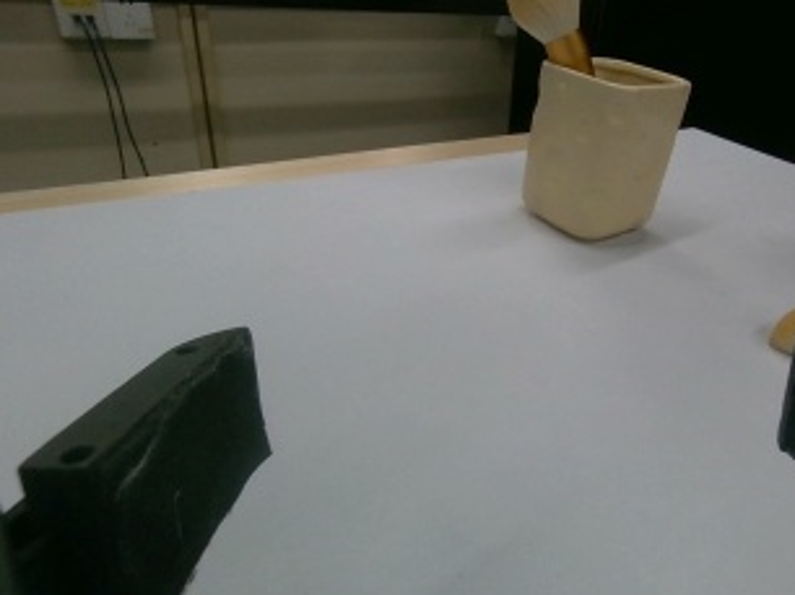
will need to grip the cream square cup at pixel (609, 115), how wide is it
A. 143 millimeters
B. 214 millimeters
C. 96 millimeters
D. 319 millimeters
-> C
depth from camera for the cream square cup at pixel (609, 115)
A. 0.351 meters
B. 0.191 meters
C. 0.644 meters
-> A
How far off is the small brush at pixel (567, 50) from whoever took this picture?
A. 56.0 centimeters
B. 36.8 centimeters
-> B
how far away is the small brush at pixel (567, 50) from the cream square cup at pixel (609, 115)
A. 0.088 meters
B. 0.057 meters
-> B
